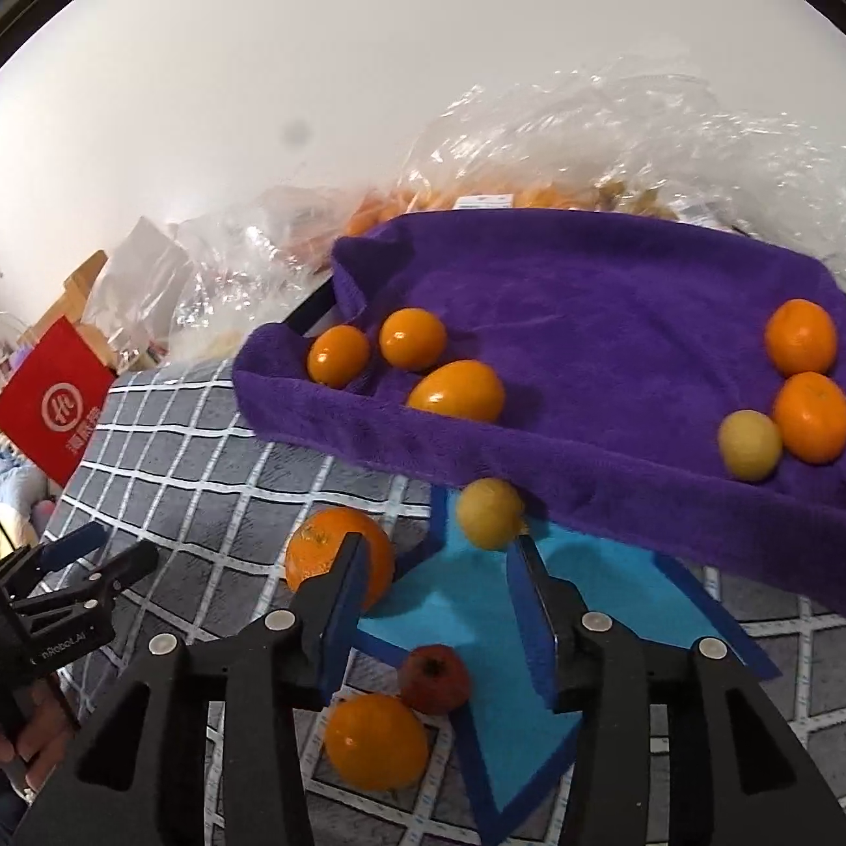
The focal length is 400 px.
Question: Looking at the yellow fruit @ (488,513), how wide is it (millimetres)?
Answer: 23mm

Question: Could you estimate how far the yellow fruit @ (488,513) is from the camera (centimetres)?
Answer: Its depth is about 13.2cm.

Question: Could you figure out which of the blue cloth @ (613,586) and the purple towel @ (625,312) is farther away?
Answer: The purple towel is farther.

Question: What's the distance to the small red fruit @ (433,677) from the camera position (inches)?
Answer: Roughly 4.1in.

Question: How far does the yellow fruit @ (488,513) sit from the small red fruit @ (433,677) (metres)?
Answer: approx 0.056m

